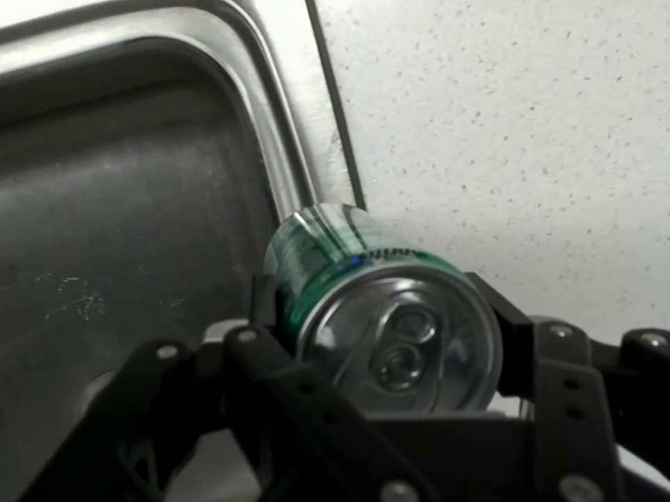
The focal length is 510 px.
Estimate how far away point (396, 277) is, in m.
0.136
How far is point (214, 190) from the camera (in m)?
0.420
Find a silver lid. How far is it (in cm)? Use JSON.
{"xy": [402, 339], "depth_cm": 14.0}
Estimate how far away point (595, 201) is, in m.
0.301
